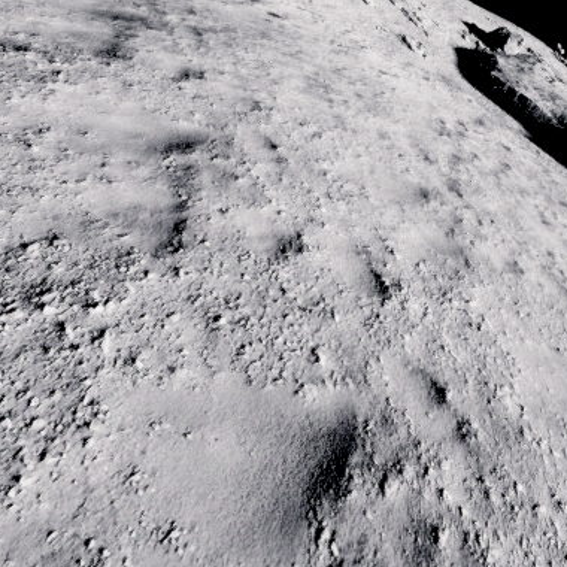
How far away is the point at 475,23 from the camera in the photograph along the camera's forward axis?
42.3 meters

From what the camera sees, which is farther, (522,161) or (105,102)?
(522,161)

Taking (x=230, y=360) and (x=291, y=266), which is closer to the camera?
(x=230, y=360)

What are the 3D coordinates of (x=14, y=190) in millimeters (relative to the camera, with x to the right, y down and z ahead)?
(-2196, -778, 4126)

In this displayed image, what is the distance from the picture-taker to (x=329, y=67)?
483 inches

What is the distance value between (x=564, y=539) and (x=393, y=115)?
1014 centimetres

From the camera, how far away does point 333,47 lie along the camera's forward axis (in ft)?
48.8

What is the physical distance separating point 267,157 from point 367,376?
3550mm

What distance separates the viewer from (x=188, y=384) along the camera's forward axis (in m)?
3.29

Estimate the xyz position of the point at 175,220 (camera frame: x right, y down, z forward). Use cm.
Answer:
(-100, -61, 460)

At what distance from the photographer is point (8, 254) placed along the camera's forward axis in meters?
3.61

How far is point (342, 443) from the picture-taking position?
3303 millimetres

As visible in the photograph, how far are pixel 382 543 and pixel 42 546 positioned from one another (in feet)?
5.90

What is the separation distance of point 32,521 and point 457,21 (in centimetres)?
4505

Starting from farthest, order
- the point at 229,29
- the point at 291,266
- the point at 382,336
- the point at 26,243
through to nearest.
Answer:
the point at 229,29
the point at 291,266
the point at 382,336
the point at 26,243

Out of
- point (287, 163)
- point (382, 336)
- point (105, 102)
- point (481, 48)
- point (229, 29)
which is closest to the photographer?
point (382, 336)

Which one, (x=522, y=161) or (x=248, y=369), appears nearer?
(x=248, y=369)

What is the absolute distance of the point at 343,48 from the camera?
15582mm

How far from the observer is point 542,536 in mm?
3229

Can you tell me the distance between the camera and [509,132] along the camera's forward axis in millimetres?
21755

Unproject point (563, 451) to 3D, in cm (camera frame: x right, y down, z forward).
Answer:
(248, 148, 405)

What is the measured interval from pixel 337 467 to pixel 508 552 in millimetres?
1239

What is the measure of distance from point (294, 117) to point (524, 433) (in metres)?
6.04
